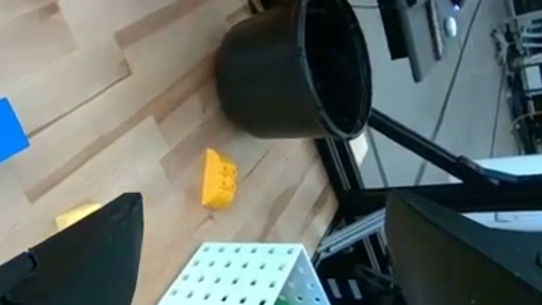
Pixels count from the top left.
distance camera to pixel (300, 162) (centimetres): 70.4
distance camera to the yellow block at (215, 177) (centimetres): 51.6
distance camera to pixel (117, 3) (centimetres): 43.7
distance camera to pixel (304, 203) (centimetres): 70.4
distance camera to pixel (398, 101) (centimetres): 357.5
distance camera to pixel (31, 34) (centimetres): 35.8
